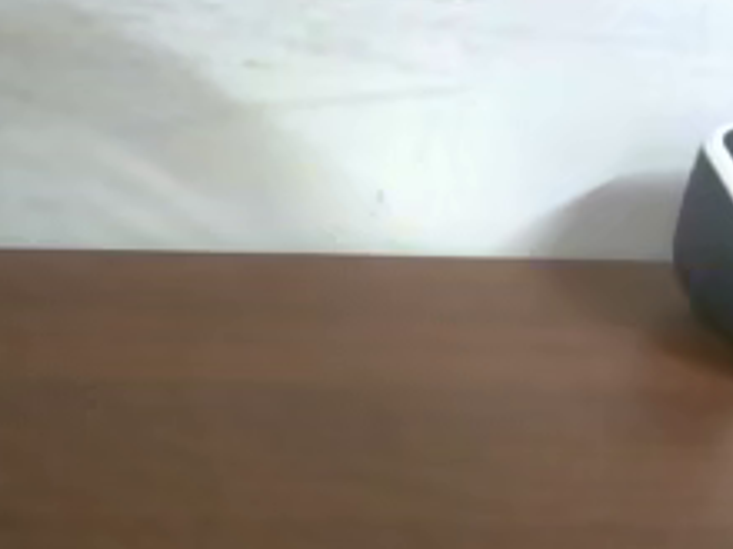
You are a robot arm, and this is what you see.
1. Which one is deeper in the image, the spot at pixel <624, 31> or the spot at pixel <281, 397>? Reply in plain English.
Between the spot at pixel <281, 397> and the spot at pixel <624, 31>, the greater distance from the camera belongs to the spot at pixel <624, 31>.
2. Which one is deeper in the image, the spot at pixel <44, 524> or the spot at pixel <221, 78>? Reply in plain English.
Between the spot at pixel <221, 78> and the spot at pixel <44, 524>, the greater distance from the camera belongs to the spot at pixel <221, 78>.
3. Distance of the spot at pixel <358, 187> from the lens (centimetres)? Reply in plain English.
In camera coordinates, the spot at pixel <358, 187> has a depth of 64.8 centimeters.
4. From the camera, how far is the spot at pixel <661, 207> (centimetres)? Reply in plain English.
The camera sees the spot at pixel <661, 207> at a depth of 68.5 centimeters.
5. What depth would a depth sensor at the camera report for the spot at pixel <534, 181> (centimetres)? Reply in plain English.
The distance between the camera and the spot at pixel <534, 181> comes out to 66.5 centimeters.
